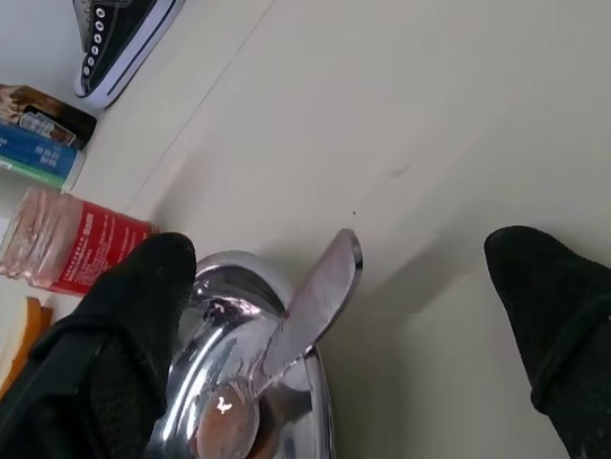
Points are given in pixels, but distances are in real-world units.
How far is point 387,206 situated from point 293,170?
5.9cm

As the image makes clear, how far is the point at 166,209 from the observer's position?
290mm

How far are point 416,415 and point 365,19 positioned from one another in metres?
0.15

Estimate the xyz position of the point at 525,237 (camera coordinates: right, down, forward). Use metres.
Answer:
(0.043, 0.002, 0.089)

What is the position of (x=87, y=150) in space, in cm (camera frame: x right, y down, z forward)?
(-30.5, -11.0, 61.3)

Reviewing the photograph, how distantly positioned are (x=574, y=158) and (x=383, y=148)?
60 mm

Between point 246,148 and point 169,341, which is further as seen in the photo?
point 246,148

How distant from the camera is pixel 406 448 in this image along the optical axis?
10.6 centimetres

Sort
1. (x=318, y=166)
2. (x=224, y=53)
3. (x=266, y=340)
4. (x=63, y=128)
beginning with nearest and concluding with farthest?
(x=266, y=340), (x=318, y=166), (x=224, y=53), (x=63, y=128)

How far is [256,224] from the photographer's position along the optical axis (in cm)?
19.7

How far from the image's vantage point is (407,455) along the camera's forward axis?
0.11m

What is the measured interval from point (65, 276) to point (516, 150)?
235mm

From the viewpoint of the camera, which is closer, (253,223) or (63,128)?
(253,223)

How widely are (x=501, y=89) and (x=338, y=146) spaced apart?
6.3cm

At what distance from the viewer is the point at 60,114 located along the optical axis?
59.9 centimetres

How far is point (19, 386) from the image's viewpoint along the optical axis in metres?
0.06

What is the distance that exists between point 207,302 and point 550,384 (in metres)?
0.12

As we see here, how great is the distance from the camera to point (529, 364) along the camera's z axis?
8.2 cm

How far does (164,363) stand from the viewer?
8.0cm

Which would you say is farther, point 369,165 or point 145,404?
point 369,165

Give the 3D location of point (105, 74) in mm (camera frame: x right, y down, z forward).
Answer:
(-247, -191, 538)

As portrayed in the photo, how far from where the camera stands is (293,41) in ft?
0.76

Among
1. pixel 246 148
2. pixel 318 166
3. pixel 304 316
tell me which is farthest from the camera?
pixel 246 148
